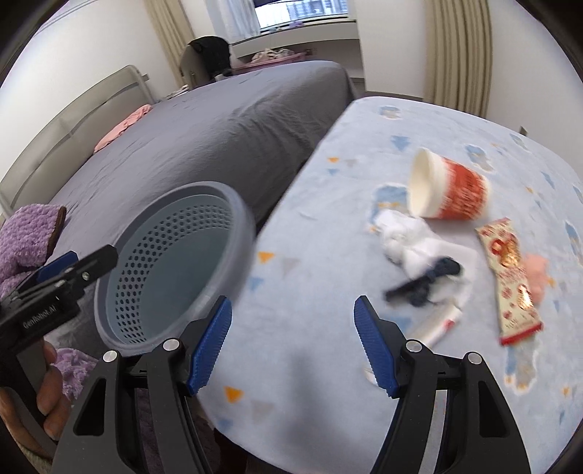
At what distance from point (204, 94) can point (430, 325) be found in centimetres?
121.5

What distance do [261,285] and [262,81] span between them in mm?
844

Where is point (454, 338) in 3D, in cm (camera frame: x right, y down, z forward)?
(13.2, 7.3, 13.7)

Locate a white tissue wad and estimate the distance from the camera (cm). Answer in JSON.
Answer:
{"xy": [405, 243], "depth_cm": 17.4}

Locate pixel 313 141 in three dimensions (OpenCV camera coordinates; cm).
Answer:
(7.3, -38.3, 73.3)

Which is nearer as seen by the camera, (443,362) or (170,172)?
(443,362)

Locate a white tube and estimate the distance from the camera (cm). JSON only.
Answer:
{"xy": [435, 328], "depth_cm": 13.3}

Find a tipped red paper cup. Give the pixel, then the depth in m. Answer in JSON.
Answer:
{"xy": [448, 191], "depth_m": 0.161}

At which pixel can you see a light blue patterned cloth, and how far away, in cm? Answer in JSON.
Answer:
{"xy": [328, 182], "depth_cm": 27.1}

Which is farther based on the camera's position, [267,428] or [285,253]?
[285,253]

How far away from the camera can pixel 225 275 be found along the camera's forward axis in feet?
0.638

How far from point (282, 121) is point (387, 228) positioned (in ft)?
1.776

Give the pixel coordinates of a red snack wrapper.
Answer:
[510,277]

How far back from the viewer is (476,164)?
0.800ft

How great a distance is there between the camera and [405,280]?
6.99 inches

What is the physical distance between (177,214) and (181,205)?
0.020 m

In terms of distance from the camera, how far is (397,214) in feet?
0.696

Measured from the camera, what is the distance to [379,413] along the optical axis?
0.121 meters

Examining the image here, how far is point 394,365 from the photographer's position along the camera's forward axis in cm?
6.7

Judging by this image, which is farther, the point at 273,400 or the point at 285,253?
the point at 285,253

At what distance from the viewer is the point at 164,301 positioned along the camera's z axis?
1.233 ft

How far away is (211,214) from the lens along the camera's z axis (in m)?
0.344
